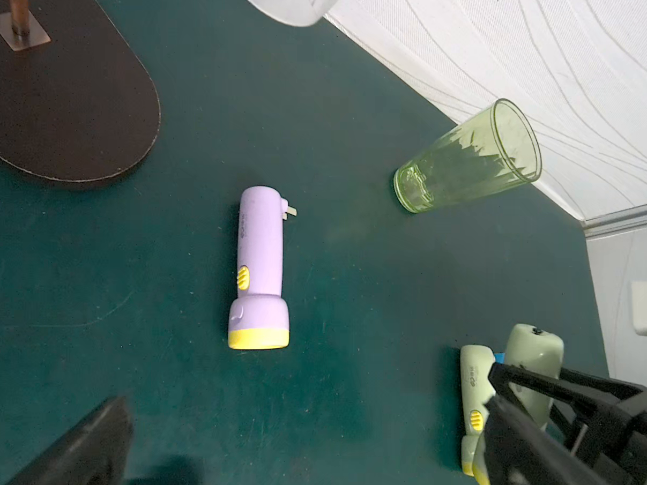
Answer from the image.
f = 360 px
Robot, how far forward along the gripper's pointing direction is the lilac flashlight at (258, 314) from your fingertips?
5.5 inches

left or right of the gripper, the lilac flashlight at (258, 314)?
left

